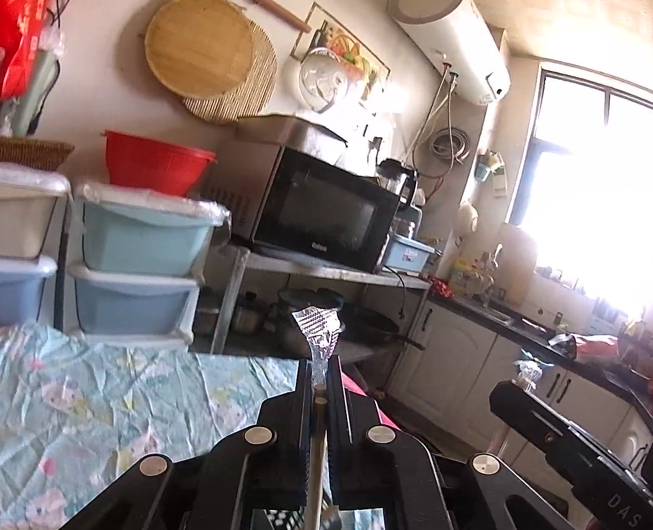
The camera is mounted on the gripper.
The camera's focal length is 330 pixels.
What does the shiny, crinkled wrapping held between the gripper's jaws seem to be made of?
It seems to be made of metal foil or a foil-like film.
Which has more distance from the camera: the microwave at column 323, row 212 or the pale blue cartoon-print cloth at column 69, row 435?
the microwave
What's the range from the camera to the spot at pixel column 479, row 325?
~1491 mm
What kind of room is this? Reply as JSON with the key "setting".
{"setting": "kitchen"}
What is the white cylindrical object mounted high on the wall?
It looks like a water heater.
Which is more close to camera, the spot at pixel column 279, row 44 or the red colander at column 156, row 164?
the red colander at column 156, row 164
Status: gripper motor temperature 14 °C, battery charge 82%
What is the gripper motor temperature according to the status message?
The gripper motor temperature is 14 °C.
